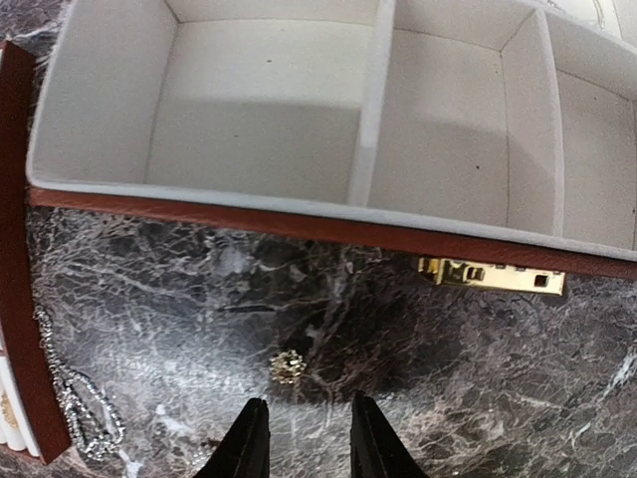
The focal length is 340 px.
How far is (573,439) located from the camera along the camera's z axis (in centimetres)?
12.0

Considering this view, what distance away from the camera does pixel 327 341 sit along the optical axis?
0.123 metres

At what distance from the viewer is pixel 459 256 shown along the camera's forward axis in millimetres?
62

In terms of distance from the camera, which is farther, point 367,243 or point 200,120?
point 200,120

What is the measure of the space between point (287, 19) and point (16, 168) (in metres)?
0.142

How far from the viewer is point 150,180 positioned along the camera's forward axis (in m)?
0.118

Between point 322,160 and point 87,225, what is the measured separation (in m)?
0.103

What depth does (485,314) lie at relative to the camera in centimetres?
12.0

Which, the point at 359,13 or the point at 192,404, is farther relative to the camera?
the point at 192,404

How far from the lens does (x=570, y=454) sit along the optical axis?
4.75 inches

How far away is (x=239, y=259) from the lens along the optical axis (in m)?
0.123

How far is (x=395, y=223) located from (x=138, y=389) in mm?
132

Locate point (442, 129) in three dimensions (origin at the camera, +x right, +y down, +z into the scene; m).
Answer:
(0.048, -0.040, 0.113)

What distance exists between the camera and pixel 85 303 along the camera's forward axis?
0.127 meters

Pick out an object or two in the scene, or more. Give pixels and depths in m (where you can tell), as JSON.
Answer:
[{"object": "red-brown box", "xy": [299, 225], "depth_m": 0.064}, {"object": "fine silvery chain", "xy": [85, 408]}, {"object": "small gold-coloured stud", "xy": [288, 366], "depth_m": 0.124}]

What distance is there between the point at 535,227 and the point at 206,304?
0.390 ft

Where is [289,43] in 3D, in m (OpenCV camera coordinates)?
(-0.008, -0.074, 0.114)
